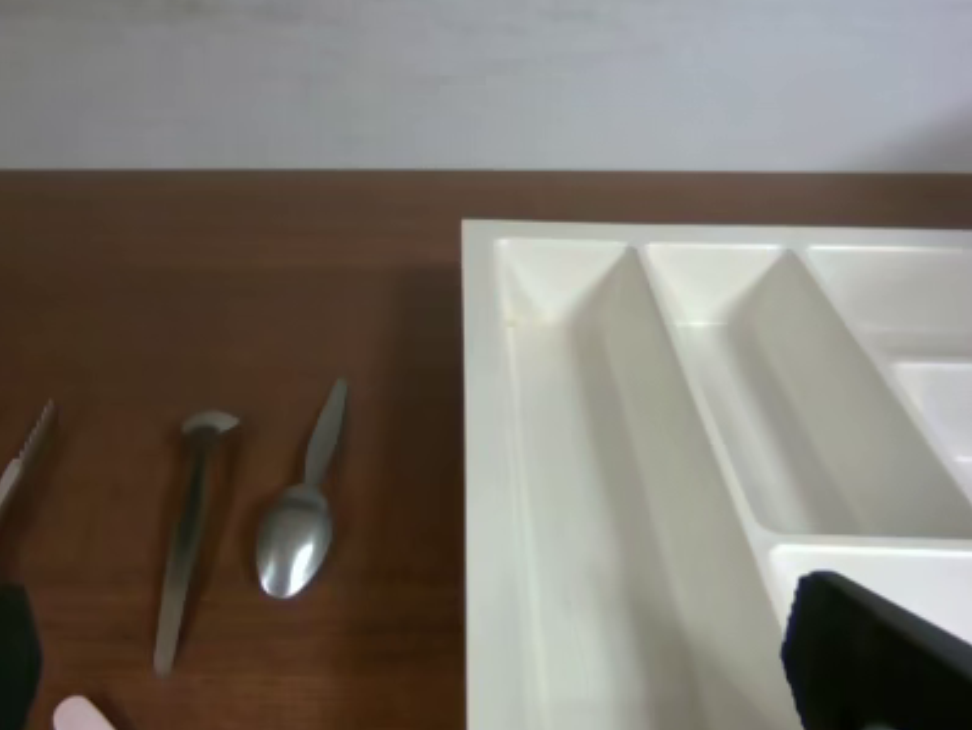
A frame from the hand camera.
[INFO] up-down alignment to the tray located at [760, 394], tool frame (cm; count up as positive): -13
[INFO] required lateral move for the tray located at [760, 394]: right
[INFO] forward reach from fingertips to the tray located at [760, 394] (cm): 27
